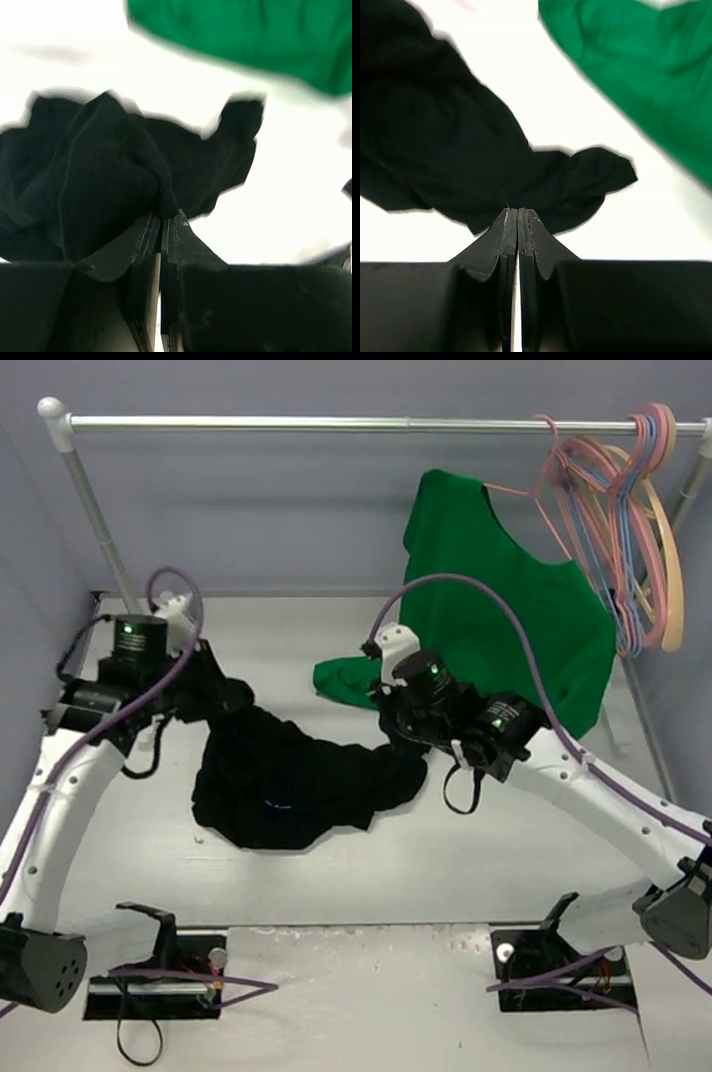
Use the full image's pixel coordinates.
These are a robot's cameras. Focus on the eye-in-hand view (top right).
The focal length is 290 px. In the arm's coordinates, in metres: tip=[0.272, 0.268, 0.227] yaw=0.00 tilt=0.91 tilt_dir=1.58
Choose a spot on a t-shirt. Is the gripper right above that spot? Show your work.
T-shirt: at (410, 139)
Where the gripper would land: (518, 215)
Gap right in the image ≈ -0.115 m
Gap up in the image ≈ 0.066 m
Image right, in the arm's axes = (cos(yaw), sin(yaw)) = (cos(0.00), sin(0.00)) = (1.000, 0.000)
Image up, in the arm's axes = (-sin(yaw), cos(yaw)) = (0.000, 1.000)
Move = gap right × image right + gap up × image up = -0.115 × (1.000, 0.000) + 0.066 × (0.000, 1.000) = (-0.115, 0.066) m
Target = tip + move = (0.272, 0.268) + (-0.115, 0.066) = (0.157, 0.334) m
Length of the move = √((-0.115)² + 0.066²) = 0.133 m
Lined up (within 0.02 m)? 0.133 ≥ 0.02, so no
